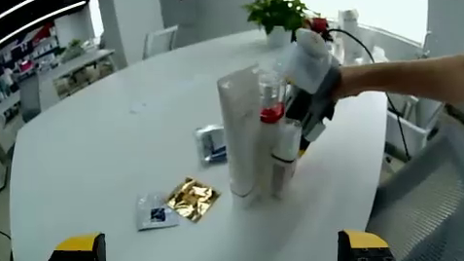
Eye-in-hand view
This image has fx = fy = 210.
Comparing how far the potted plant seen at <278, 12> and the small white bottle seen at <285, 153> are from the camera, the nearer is the small white bottle.
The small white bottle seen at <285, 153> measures 2.9 centimeters across.
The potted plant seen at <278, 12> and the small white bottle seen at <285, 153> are 96.2 centimeters apart.
